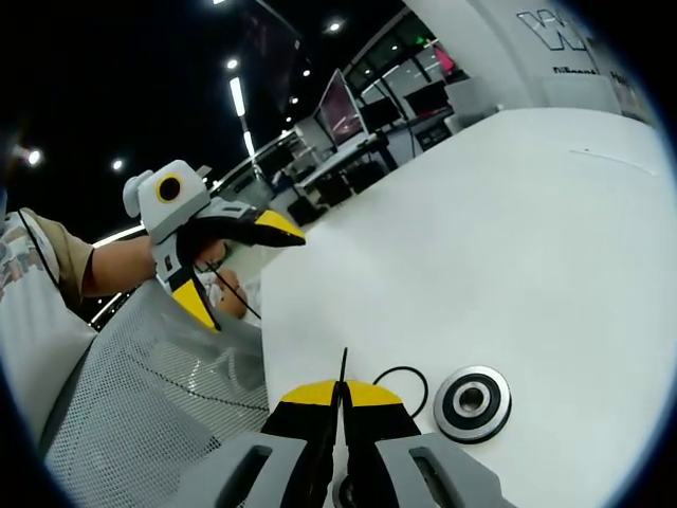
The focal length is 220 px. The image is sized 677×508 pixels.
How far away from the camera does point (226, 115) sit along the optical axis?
8.096 feet

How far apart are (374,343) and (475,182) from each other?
0.28m

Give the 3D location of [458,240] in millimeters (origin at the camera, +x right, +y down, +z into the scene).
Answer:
(124, -28, 213)

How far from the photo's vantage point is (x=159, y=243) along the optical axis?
0.548 feet

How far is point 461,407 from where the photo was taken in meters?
0.08

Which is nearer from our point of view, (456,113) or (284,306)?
(284,306)

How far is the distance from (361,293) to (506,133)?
0.55 m

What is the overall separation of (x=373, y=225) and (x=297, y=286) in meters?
0.15

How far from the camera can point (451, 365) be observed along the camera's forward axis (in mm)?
125

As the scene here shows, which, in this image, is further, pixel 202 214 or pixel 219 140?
pixel 219 140

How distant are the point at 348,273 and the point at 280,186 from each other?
3.43m

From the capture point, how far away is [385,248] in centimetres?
28.4

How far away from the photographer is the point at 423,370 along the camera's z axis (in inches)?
5.28

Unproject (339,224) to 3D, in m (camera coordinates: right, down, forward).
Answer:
(-0.006, -0.086, 0.452)

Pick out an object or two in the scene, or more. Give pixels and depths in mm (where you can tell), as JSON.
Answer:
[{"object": "rubber ring", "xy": [344, 365]}, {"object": "metal wheel", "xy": [473, 402], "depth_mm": 84}, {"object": "loose ring", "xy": [402, 384]}]

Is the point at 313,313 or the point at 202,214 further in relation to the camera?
the point at 313,313

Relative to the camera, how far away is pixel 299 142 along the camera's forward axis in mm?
3791

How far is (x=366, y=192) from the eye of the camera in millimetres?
534
